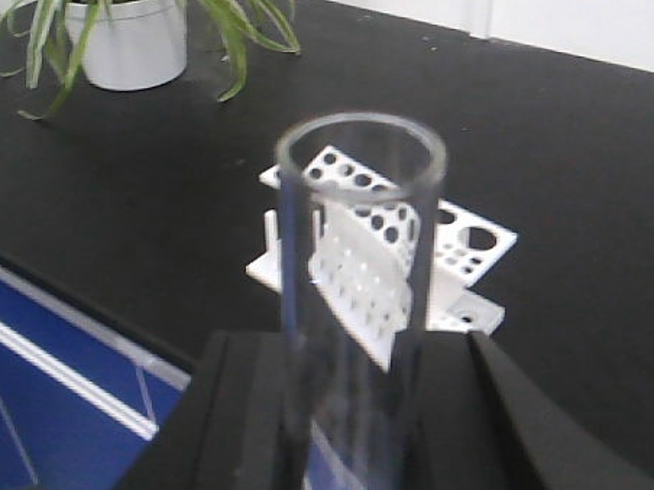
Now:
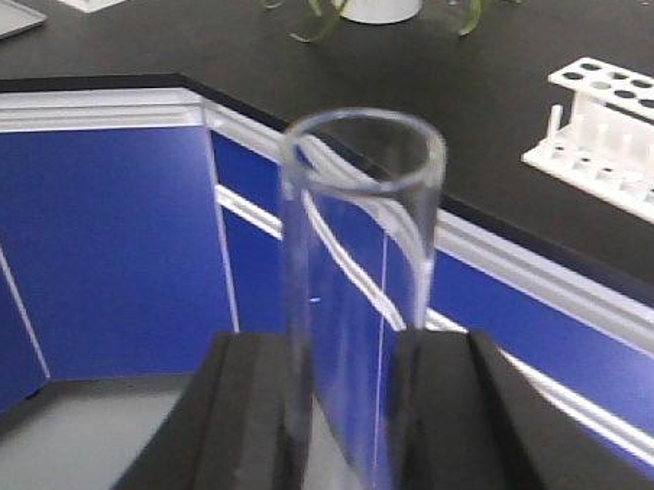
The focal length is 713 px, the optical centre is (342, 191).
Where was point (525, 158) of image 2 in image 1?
[250, 270]
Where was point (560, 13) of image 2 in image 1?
[340, 66]
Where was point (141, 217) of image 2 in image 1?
out of view
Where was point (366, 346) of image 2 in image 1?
on the gripper
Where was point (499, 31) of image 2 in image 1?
[268, 92]
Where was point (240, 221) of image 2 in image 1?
out of view
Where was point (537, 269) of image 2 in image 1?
hidden
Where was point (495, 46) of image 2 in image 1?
[258, 114]
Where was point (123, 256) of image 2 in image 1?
out of view
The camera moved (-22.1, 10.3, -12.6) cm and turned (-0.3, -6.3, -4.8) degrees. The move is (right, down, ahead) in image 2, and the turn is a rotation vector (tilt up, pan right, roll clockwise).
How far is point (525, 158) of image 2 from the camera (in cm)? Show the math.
In image 1: (250, 270)
Lens distortion: small
With the camera's turn undone = (250, 270) rotated by (0.3, 6.3, 4.8) degrees = (323, 261)
Parallax in x = 323 - 525 = -202 px
Pixels from centre = 323 - 342 = -19 px
Depth = (focal length * move right - pixels from centre * move ahead) / parallax = (713 * (-22.1) - (-19) * (-12.6)) / (-202) = (-15757.3 - 239.4) / (-202) = -15996.7 / (-202) = 79.2 cm
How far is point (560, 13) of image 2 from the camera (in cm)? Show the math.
In image 1: (340, 66)
Lens distortion: small
With the camera's turn undone = (340, 66) rotated by (0.3, 6.3, 4.8) degrees = (429, 65)
Parallax in x = 429 - 560 = -131 px
Pixels from centre = 429 - 342 = 87 px
Depth = (focal length * move right - pixels from centre * move ahead) / parallax = (713 * (-22.1) - 87 * (-12.6)) / (-131) = (-15757.3 - (-1096.2)) / (-131) = -14661.1 / (-131) = 111.9 cm
